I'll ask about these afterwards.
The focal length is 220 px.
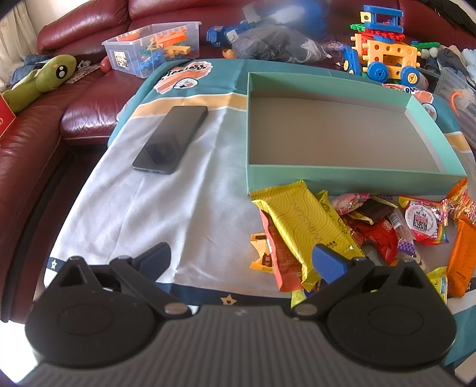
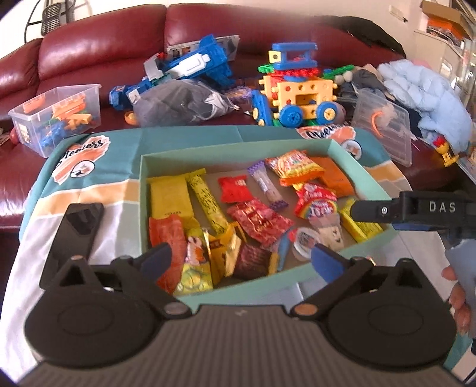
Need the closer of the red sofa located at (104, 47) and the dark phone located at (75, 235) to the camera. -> dark phone
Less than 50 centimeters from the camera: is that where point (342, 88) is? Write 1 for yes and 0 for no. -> 0
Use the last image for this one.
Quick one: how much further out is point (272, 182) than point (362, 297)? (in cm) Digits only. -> 33.5
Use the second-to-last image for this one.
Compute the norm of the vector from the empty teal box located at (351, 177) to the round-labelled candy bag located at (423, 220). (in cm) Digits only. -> 11.7
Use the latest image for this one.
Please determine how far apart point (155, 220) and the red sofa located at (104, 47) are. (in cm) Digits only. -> 96.6
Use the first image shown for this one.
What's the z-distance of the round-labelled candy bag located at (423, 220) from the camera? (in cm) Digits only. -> 21.0
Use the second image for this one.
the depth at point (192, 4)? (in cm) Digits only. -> 76.3
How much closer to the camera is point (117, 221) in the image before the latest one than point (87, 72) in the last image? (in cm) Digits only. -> 46.4
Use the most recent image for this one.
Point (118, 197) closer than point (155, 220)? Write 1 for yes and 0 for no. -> 0
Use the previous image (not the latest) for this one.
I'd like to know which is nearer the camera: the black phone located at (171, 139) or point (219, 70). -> black phone located at (171, 139)
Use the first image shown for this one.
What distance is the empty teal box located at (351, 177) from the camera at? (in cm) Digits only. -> 25.0
